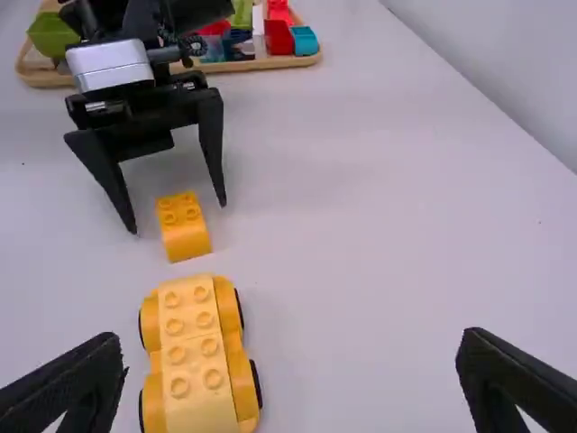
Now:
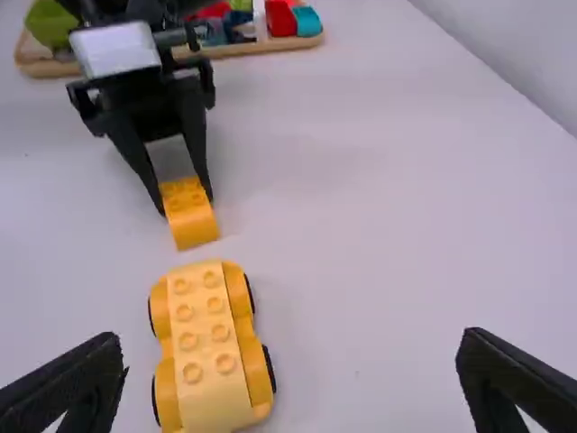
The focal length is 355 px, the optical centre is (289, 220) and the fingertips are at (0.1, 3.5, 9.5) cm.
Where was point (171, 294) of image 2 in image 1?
[162, 307]
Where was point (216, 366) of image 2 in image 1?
[204, 381]
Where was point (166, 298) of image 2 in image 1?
[157, 311]
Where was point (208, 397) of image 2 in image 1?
[195, 412]
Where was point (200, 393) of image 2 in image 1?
[187, 408]
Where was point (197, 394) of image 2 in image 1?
[184, 409]
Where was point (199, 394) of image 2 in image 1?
[186, 409]
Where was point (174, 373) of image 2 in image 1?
[162, 386]
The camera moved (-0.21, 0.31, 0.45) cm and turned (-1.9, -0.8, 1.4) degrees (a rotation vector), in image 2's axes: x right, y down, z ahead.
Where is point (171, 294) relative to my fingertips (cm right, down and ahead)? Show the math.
In image 1: (162, 307)
Lens distortion: small
Corrected for the turn = (162, 307) rotated by (1.9, 0.8, -1.4) degrees = (170, 297)
Disparity in y = 297 - 294 = 3 px, too small to triangulate
Estimated depth ≈ 19.5 cm
Right of the camera = (x - centre x) × depth / focal length = (171 - 289) × 19.5 / 355 = -6.5 cm
Down from the camera = (y - centre y) × depth / focal length = (294 - 220) × 19.5 / 355 = 4.1 cm
From the fingertips = (right, down, depth) - fingertips = (-6.5, 4.1, 19.5) - (0.1, 3.5, 9.5) = (-6.6, 0.6, 10.0) cm
Between the fingers? no
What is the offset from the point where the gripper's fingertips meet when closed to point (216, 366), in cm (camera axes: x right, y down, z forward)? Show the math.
In image 1: (204, 381)
Lens distortion: small
Corrected for the turn = (204, 381) rotated by (1.9, 0.8, -1.4) degrees = (214, 368)
Disparity in x = 214 - 216 = -2 px, too small to triangulate
Estimated depth ≈ 16.9 cm
Right of the camera = (x - centre x) × depth / focal length = (216 - 289) × 16.9 / 355 = -3.5 cm
Down from the camera = (y - centre y) × depth / focal length = (366 - 220) × 16.9 / 355 = 7.0 cm
From the fingertips = (right, down, depth) - fingertips = (-3.5, 7.0, 16.9) - (0.1, 3.5, 9.5) = (-3.6, 3.5, 7.4) cm
Between the fingers? no
